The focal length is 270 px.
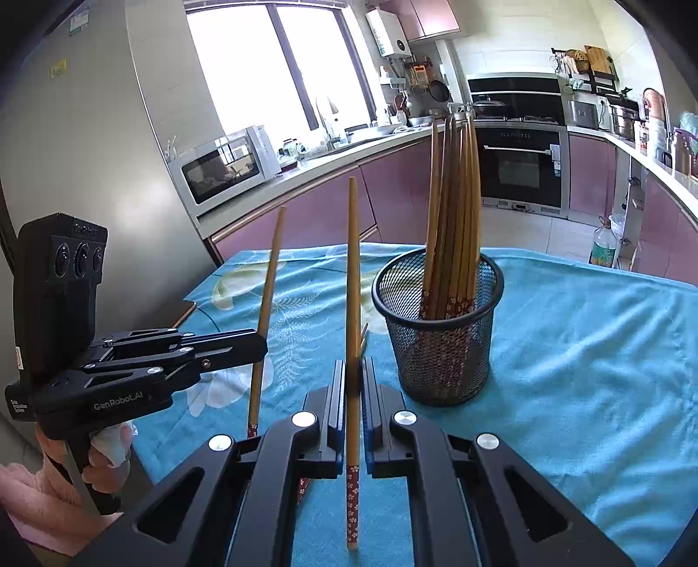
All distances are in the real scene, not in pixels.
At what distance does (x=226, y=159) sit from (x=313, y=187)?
363mm

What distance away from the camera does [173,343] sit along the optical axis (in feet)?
0.482

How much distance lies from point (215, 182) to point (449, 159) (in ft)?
3.106

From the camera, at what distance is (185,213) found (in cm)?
57.0

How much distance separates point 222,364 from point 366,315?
198mm

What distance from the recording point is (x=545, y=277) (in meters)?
0.259

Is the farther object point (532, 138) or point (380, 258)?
point (532, 138)

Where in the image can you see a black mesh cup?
(440, 349)

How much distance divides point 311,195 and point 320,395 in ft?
3.177

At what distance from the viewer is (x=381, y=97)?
1.804 meters

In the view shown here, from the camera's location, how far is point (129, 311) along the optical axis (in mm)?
497

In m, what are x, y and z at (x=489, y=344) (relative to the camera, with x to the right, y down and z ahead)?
(0.099, 0.030, 0.171)

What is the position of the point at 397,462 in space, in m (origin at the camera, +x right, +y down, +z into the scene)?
(0.014, 0.046, 0.067)

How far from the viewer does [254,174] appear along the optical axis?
2.992 feet

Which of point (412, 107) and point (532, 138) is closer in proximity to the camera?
point (532, 138)

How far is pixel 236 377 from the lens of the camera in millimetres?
284

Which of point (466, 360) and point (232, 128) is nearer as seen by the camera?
point (466, 360)

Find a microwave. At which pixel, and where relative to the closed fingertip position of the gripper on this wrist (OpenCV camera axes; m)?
(227,166), offset (-0.465, -0.548, 0.710)

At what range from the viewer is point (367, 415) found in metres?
0.084
